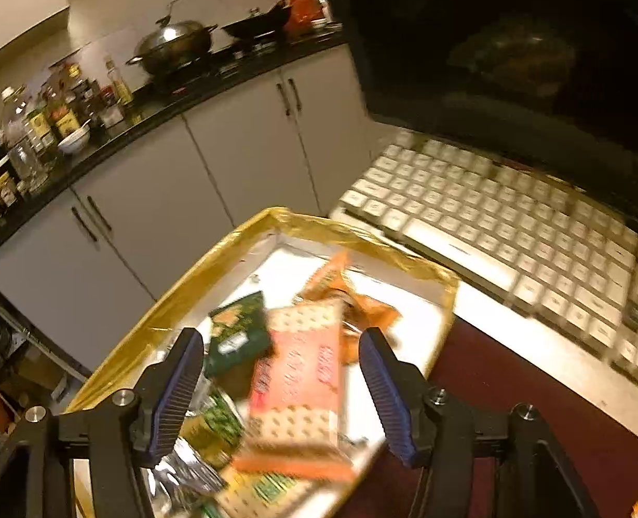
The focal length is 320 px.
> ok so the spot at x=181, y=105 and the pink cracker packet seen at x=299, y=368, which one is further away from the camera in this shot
The spot at x=181, y=105
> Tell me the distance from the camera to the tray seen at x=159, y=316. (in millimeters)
About 232 millimetres
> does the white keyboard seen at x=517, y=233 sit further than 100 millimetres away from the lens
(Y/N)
Y
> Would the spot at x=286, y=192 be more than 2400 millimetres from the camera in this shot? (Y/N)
N
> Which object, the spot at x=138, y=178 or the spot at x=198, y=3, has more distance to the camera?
The spot at x=198, y=3
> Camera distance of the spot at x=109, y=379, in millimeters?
About 202 millimetres
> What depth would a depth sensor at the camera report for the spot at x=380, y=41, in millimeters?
About 274 millimetres
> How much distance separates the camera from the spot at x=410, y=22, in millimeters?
About 234 millimetres
